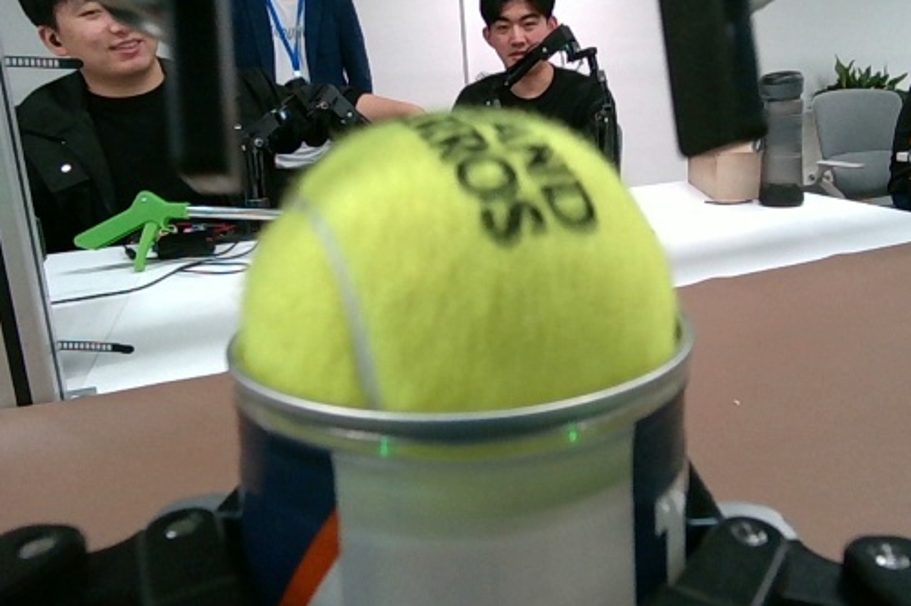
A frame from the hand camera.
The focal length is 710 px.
Wrist-cam up/down from the gripper axis toward the tennis ball at pixel (461, 262)	up
the can at pixel (530, 523) distance from viewpoint	0.09 metres
the tennis ball at pixel (461, 262) camera depth	0.09 metres
the can at pixel (530, 523) sideways correction	right 0.01 metres
